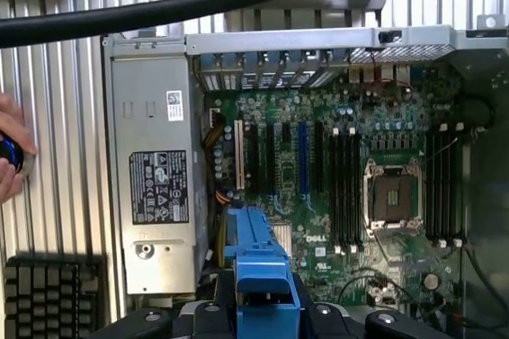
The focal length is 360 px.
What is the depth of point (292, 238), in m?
0.468
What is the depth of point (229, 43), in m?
0.298
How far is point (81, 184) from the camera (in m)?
0.485
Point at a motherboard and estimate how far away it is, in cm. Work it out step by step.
Position in the image: (351, 163)
Edges: (219, 202), (461, 181)
Apparent span = √((461 - 219)² + (202 - 181)²) = 243 px
Physical span ≈ 31.6 cm
Depth = focal length × physical span / apparent span = 360 × 31.6 / 243 = 46.8 cm
